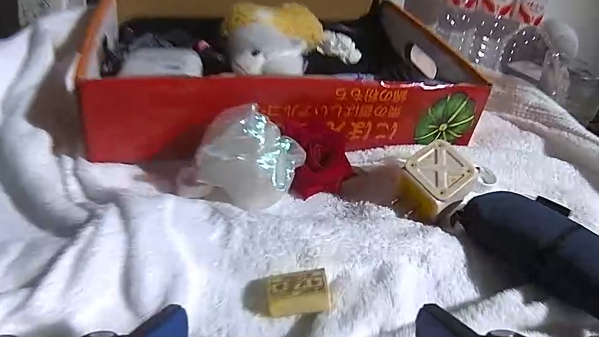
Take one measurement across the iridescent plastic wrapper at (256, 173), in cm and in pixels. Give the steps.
Real size ≈ 6.0 cm
Opposite edges: (202, 140), (286, 192)
Apparent size = √((286 - 202)² + (192 - 140)²) = 99 px
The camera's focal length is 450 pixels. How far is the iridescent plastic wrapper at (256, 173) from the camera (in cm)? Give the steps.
Distance from the camera = focal length · real size / apparent size = 450 · 6.0 / 99 = 27.3 cm
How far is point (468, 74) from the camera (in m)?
0.380
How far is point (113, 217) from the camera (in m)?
0.221
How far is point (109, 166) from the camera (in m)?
0.299
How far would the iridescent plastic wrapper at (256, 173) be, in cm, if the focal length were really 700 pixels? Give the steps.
Distance from the camera = focal length · real size / apparent size = 700 · 6.0 / 99 = 42.4 cm
